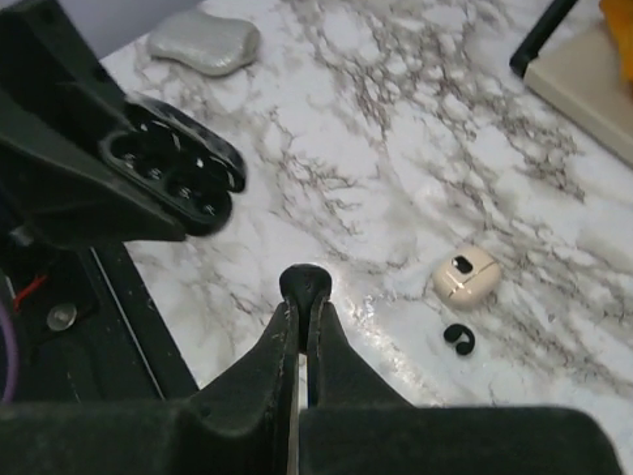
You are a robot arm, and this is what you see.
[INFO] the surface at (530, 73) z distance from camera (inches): 20.3
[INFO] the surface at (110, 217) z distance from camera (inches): 9.6
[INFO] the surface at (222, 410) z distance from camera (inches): 2.9
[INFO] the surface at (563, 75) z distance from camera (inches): 19.7
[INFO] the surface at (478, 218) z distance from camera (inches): 18.6
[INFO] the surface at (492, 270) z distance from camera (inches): 16.6
